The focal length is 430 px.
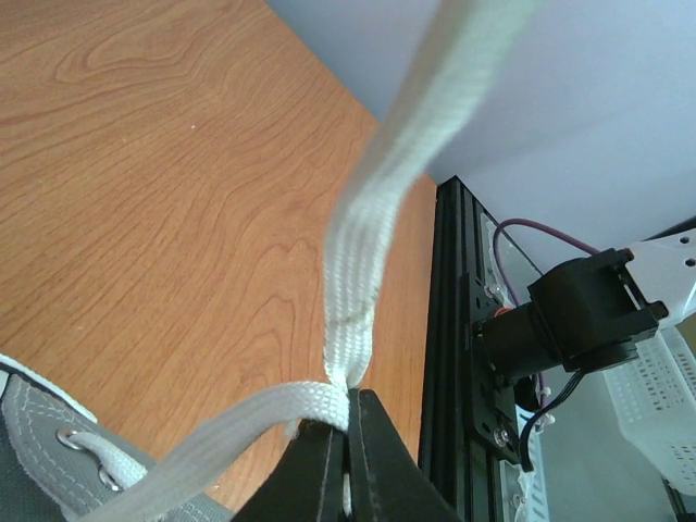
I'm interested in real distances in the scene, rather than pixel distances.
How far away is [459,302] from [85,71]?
368mm

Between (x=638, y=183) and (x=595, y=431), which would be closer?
(x=595, y=431)

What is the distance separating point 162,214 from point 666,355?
69.1cm

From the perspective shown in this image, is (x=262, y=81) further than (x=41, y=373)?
Yes

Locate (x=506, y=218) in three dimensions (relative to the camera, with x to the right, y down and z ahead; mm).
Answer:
(261, -73, 683)

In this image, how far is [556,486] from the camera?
403 mm

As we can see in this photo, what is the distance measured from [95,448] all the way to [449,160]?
60.6 cm

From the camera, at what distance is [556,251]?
0.69m

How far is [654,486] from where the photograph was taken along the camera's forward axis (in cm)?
59.5

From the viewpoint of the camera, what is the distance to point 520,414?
1.346 feet

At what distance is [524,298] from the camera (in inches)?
23.37

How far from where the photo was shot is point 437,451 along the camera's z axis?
314 millimetres

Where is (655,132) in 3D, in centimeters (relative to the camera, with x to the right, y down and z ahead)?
(40.8, -17.2, 55.2)

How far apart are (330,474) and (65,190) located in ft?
0.69

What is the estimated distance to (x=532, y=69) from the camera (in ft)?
1.78

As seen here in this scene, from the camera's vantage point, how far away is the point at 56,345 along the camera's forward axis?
172mm

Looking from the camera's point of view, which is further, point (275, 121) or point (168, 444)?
point (275, 121)
